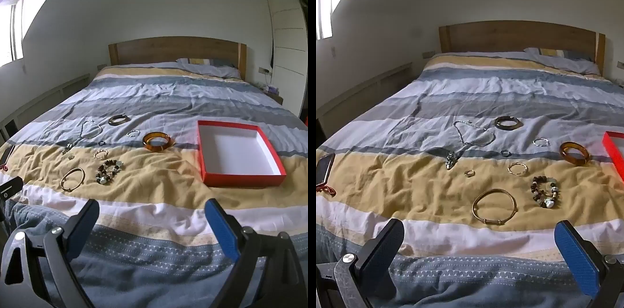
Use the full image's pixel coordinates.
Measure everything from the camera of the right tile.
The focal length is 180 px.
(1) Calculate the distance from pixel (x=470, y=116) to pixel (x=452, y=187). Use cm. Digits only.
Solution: 30.3
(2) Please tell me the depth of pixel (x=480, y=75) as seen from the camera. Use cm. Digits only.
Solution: 111.6
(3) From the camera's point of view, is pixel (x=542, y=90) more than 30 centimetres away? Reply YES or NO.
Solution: YES
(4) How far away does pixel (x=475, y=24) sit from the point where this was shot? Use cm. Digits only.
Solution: 155.0
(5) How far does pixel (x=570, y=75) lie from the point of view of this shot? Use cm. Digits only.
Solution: 117.5
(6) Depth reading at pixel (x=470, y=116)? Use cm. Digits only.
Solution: 56.2
